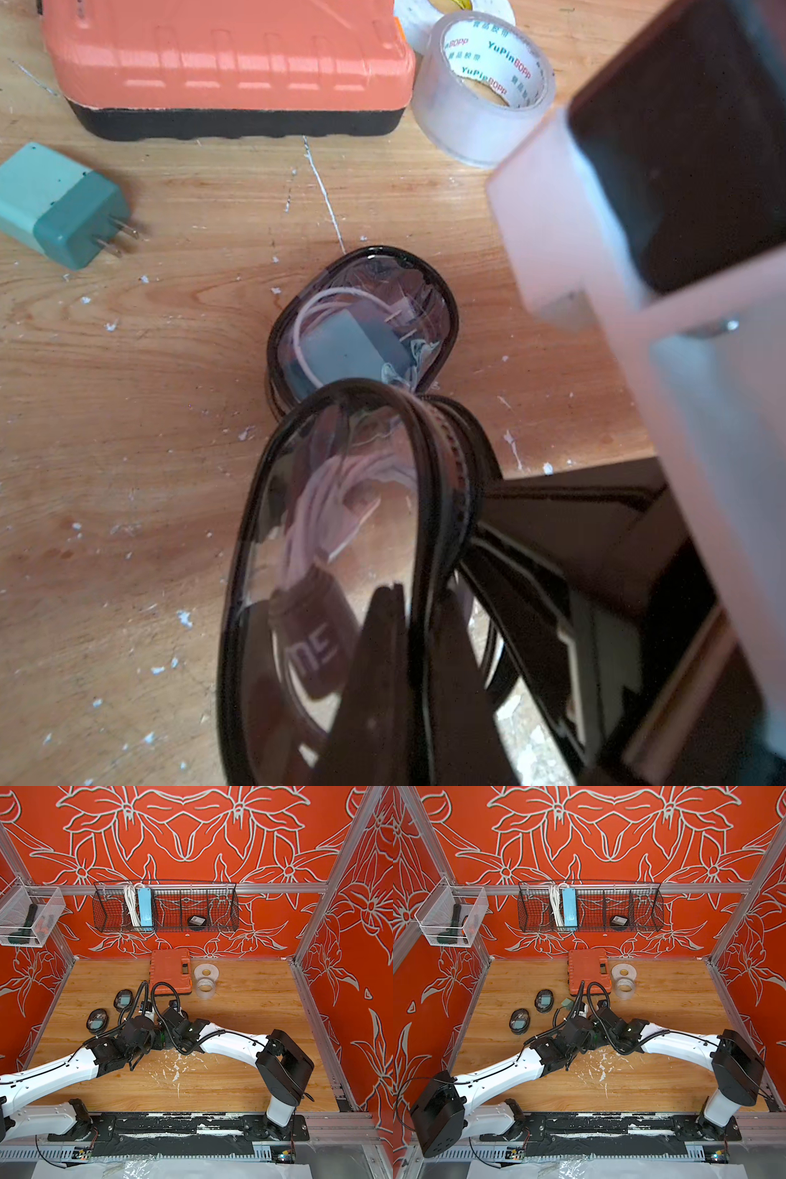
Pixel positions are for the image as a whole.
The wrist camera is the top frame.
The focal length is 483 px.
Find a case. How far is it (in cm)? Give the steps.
Location: (214, 22)
Edges: (41, 32), (401, 32)
Size in the image = 401 - 41 = 360 px
True size ~ 18.3 cm
Distance = focal length * true size / size in the image = 483 * 18.3 / 360 = 24.6 cm
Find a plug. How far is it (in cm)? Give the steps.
Location: (49, 212)
Edges: (27, 246), (75, 161)
Size in the image = sqrt((75 - 27)**2 + (246 - 161)**2) = 98 px
True size ~ 4.3 cm
Distance = focal length * true size / size in the image = 483 * 4.3 / 98 = 21.2 cm
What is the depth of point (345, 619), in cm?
11.5
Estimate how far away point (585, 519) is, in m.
0.108
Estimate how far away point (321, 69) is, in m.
0.269
